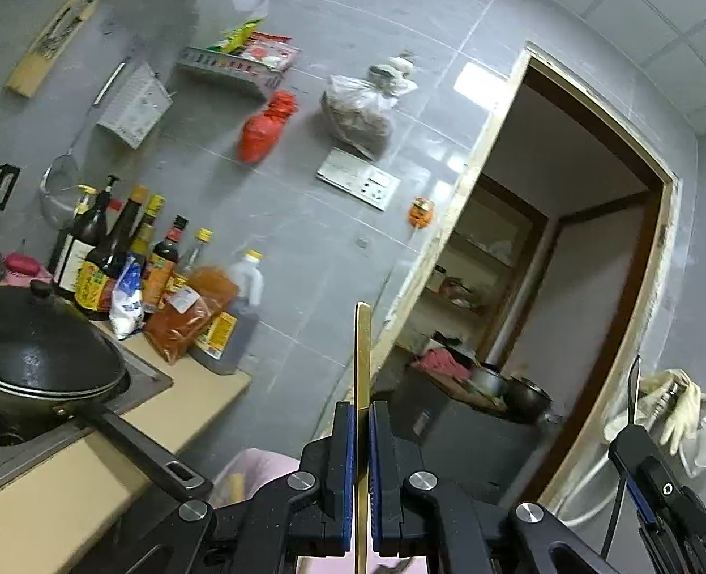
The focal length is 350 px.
[request] If I'm looking through this camera, how far away is the spot at pixel (518, 141)? I need it in millimeters. Tell me briefly.
[reply] Looks like 1755mm.
[request] what depth is the spot at pixel (177, 314) at
I need it in millimeters. Tell me briefly.
[reply] Maybe 595mm.
[request] So how far away from us is the spot at pixel (490, 408) in this picture? I need it in millimeters. Answer in a sentence.
[reply] The spot at pixel (490, 408) sits about 1164mm away.
[request] Who's farther from the camera here, the spot at pixel (632, 166) or the spot at pixel (320, 314)? Answer in a sentence.
[reply] I'd go with the spot at pixel (632, 166).
